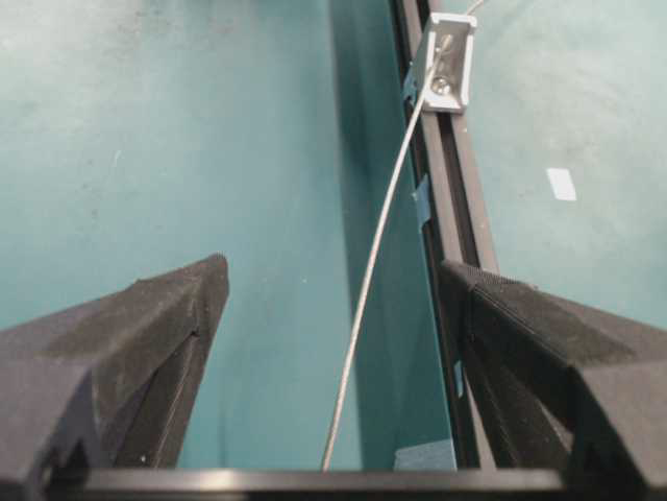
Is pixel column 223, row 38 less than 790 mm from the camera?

yep

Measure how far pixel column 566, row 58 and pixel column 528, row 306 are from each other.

I'd say 281 mm.

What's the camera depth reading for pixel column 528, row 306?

Depth: 120 mm.

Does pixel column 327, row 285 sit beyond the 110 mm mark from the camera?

yep

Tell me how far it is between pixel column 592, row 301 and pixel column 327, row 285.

Around 112 mm, point to point.

